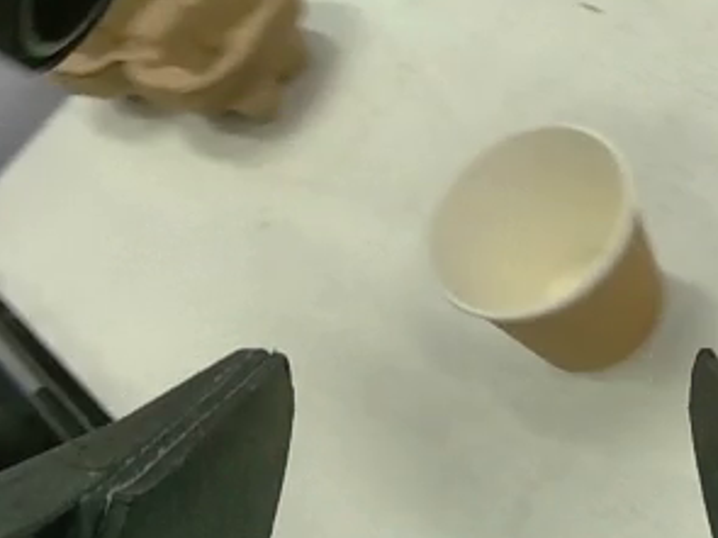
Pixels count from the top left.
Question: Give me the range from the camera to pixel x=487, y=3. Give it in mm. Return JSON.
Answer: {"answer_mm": 575}

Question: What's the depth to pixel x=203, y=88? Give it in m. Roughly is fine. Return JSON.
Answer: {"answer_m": 0.58}

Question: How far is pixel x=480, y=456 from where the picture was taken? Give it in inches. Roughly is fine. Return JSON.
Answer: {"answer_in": 17}

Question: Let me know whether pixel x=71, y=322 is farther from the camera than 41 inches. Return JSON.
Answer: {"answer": false}

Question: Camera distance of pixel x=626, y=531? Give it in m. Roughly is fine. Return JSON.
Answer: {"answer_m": 0.38}

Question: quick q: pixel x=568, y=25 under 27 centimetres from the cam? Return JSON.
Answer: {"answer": false}

